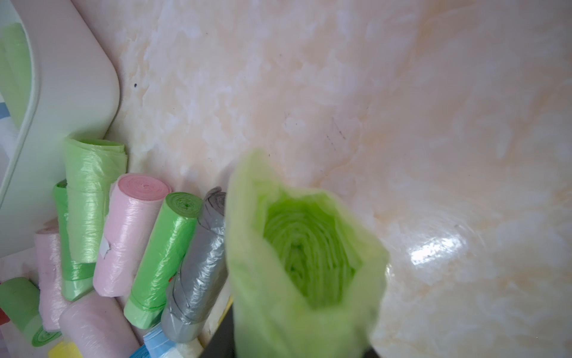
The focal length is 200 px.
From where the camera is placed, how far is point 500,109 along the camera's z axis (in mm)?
126

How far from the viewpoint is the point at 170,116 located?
8.87 inches

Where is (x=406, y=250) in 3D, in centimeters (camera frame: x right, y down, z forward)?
(9.4, 5.0, 15.3)

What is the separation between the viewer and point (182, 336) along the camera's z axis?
0.199 m

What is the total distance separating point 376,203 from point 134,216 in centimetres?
22.4

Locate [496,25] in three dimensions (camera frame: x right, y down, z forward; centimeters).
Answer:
(13.2, -8.9, 12.3)

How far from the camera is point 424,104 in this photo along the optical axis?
0.140 metres

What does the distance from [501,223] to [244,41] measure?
0.779 feet

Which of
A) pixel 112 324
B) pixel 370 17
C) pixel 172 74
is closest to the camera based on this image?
pixel 370 17

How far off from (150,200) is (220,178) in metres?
0.071

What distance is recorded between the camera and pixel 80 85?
0.204 m

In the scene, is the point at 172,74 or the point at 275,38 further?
the point at 172,74

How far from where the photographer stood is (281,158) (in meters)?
0.182

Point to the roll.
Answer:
(304, 257)

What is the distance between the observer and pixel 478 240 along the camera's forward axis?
13.6 centimetres

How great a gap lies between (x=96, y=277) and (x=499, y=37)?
0.405 meters

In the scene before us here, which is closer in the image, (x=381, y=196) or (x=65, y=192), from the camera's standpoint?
(x=381, y=196)

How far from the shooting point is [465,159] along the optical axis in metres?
0.135
